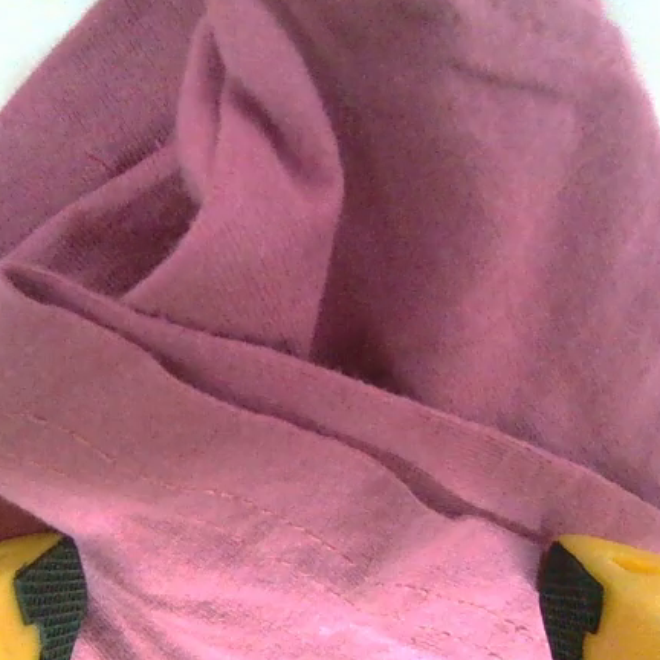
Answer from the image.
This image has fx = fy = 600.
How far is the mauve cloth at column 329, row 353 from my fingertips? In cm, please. About 3.3 centimetres.
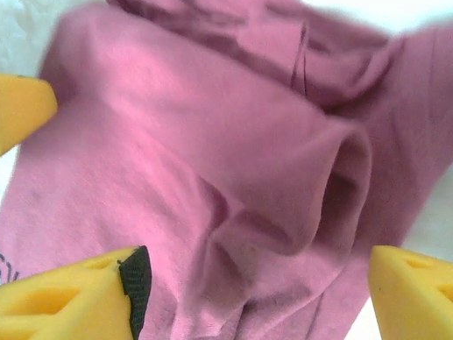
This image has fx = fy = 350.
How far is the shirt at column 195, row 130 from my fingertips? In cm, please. About 5.6 centimetres.
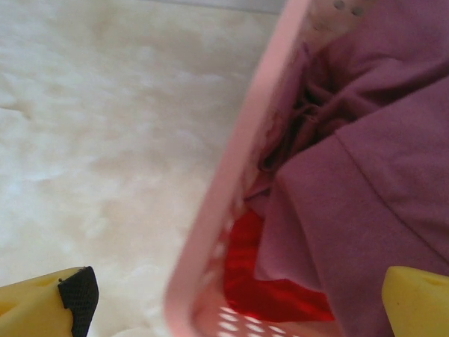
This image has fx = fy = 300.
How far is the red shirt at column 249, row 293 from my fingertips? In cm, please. About 9.8 centimetres.
